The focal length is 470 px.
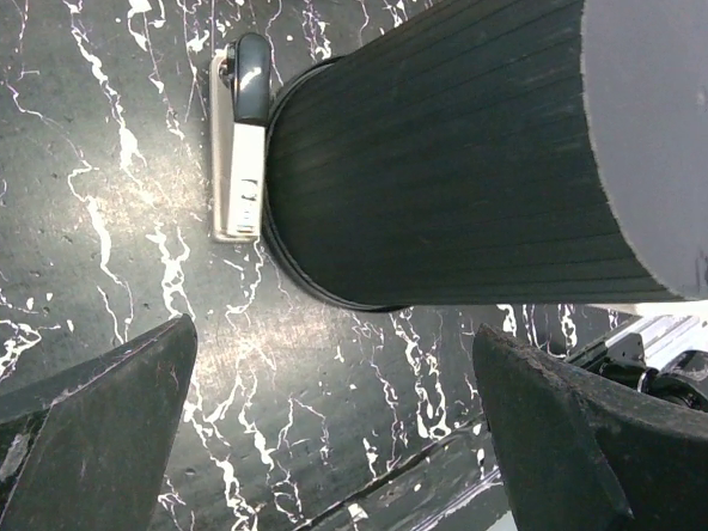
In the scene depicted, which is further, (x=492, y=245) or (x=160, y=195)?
(x=160, y=195)

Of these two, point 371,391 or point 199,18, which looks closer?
point 199,18

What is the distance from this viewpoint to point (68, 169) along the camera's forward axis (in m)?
0.315

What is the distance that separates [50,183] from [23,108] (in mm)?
51

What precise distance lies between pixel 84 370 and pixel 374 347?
365mm

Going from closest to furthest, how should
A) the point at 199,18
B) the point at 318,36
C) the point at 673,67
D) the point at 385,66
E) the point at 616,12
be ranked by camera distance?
the point at 616,12
the point at 673,67
the point at 385,66
the point at 199,18
the point at 318,36

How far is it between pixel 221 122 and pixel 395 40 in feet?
0.502

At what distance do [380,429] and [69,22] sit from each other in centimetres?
41.9

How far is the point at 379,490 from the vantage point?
17.84 inches

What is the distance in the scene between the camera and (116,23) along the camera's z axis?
0.331m

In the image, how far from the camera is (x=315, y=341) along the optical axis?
414 mm

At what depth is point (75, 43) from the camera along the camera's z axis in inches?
12.51

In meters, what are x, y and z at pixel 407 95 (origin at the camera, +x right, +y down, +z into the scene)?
(0.026, -0.085, 0.234)

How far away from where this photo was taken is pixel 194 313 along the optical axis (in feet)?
1.181

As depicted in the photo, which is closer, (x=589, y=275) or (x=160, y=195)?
(x=589, y=275)

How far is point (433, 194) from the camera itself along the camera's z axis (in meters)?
0.235

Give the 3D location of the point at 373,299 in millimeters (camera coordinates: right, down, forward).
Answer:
(15, 25, 351)

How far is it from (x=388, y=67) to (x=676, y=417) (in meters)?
0.219

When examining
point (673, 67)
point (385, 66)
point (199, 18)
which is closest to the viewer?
point (673, 67)

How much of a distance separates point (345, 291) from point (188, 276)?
121 mm

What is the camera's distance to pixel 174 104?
13.87 inches

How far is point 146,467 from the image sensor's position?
110 mm

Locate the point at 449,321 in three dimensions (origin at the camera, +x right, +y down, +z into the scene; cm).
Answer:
(10.0, 5.9, 49.7)
